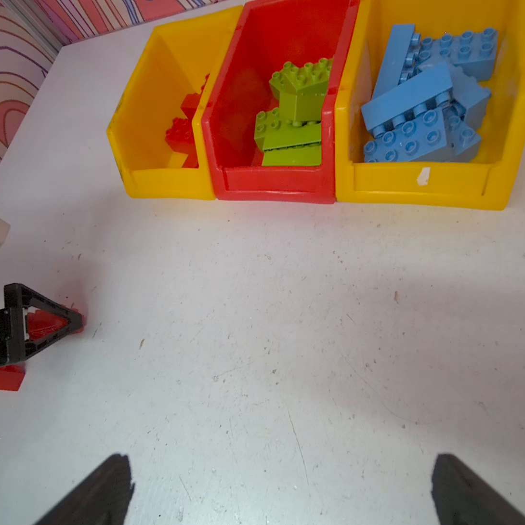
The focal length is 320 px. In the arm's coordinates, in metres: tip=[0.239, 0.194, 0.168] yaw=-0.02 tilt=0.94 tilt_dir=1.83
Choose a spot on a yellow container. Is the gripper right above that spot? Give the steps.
Yellow container: pixel (474, 185)
Spot straight below the gripper: (356, 452)
Offset right in the image ≈ 0.104 m
Offset up in the image ≈ 0.155 m
Image right, in the arm's axes = (cos(yaw), sin(yaw)) = (cos(-0.02), sin(-0.02)) = (1.000, -0.020)
Image up, in the arm's axes = (-sin(yaw), cos(yaw)) = (0.020, 1.000)
Move = offset right · image right + offset up · image up = 0.104 · (1.000, -0.020) + 0.155 · (0.020, 1.000) = (0.107, 0.153) m
New position = tip + move = (0.239, 0.194) + (0.107, 0.153) = (0.346, 0.347) m
Length of the move = √(0.107² + 0.153²) = 0.187 m
Lined up (within 0.02 m)? 0.187 ≥ 0.02, so no
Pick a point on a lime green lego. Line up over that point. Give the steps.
Lime green lego: pixel (300, 155)
Spot straight below the gripper: (356, 452)
Offset right in the image ≈ -0.019 m
Offset up in the image ≈ 0.226 m
Image right, in the arm's axes = (cos(yaw), sin(yaw)) = (cos(-0.02), sin(-0.02)) = (1.000, -0.020)
Image up, in the arm's axes = (-sin(yaw), cos(yaw)) = (0.020, 1.000)
Move = offset right · image right + offset up · image up = -0.019 · (1.000, -0.020) + 0.226 · (0.020, 1.000) = (-0.014, 0.226) m
New position = tip + move = (0.239, 0.194) + (-0.014, 0.226) = (0.225, 0.420) m
Length of the move = √((-0.014)² + 0.226²) = 0.226 m
Lined up before moving (within 0.02 m)? 0.226 ≥ 0.02, so no
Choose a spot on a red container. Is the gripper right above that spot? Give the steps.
Red container: pixel (287, 31)
Spot straight below the gripper: (356, 452)
Offset right in the image ≈ -0.020 m
Offset up in the image ≈ 0.363 m
Image right, in the arm's axes = (cos(yaw), sin(yaw)) = (cos(-0.02), sin(-0.02)) = (1.000, -0.020)
Image up, in the arm's axes = (-sin(yaw), cos(yaw)) = (0.020, 1.000)
Move = offset right · image right + offset up · image up = -0.020 · (1.000, -0.020) + 0.363 · (0.020, 1.000) = (-0.013, 0.363) m
New position = tip + move = (0.239, 0.194) + (-0.013, 0.363) = (0.226, 0.557) m
Length of the move = √((-0.013)² + 0.363²) = 0.363 m
Lined up (within 0.02 m)? 0.363 ≥ 0.02, so no
